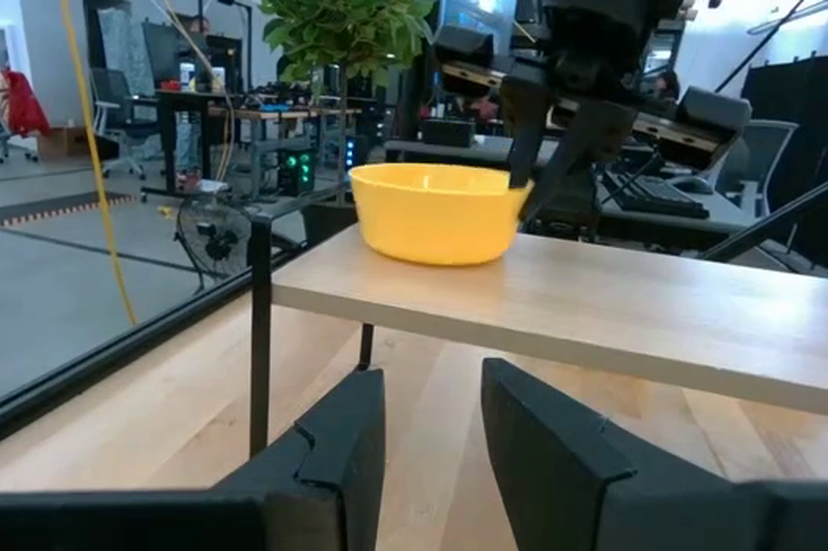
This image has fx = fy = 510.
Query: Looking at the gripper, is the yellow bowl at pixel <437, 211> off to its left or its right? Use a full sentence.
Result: To bring the tool in line with the yellow bowl at pixel <437, 211>, nudge it right.
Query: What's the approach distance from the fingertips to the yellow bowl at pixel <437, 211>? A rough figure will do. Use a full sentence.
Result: The fingertips would come level with the yellow bowl at pixel <437, 211> after a forward move of 193 mm.
